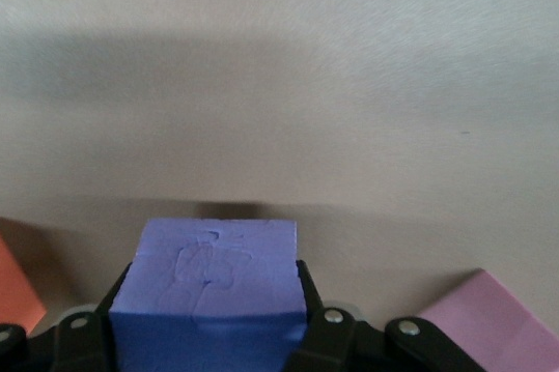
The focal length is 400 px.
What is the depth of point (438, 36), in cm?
16.9
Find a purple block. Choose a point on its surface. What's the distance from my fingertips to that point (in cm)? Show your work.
Where the fingertips would meet: pixel (217, 277), depth ≈ 16.4 cm
Purple block: pixel (207, 305), depth ≈ 12.0 cm
Forward = object depth − fingertip depth = 12.0 − 16.4 = -4.4 cm
Right of the fingertips ≈ 0.0 cm
Down from the fingertips ≈ -0.7 cm
Distance = √(forward² + right² + down²) = √((-4.4)² + 0.0² + (-0.7)²) = 4.5 cm
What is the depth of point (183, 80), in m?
0.179
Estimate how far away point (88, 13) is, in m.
0.174
